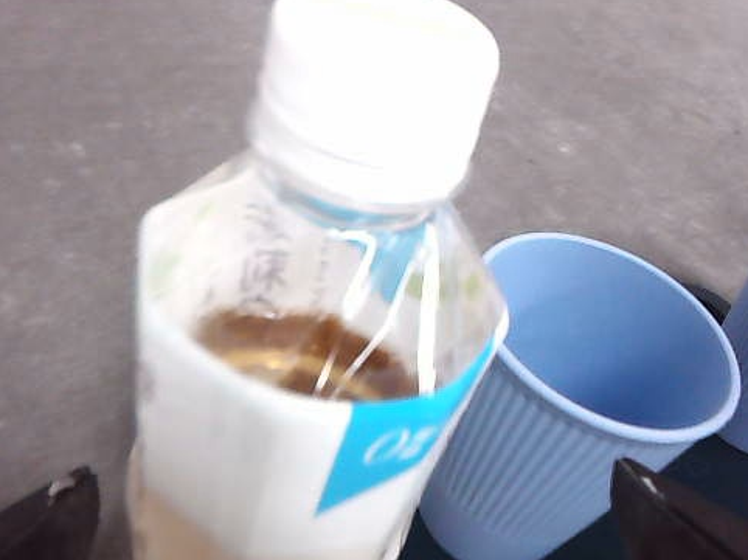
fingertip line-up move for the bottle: 0.6 cm left / 3.5 cm up
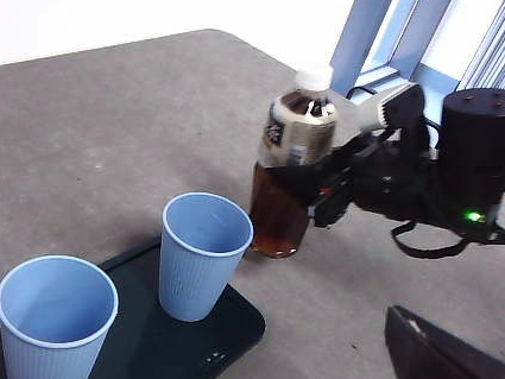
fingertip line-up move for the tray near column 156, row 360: 3.3 cm left / 24.2 cm down
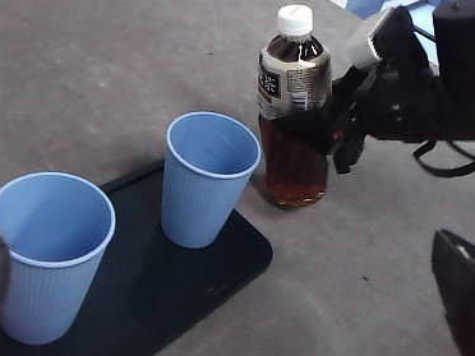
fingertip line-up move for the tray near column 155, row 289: 5.9 cm left / 24.7 cm down
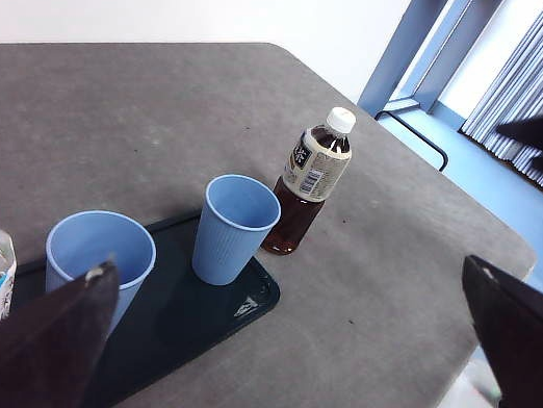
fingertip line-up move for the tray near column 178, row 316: 11.9 cm left / 25.4 cm down
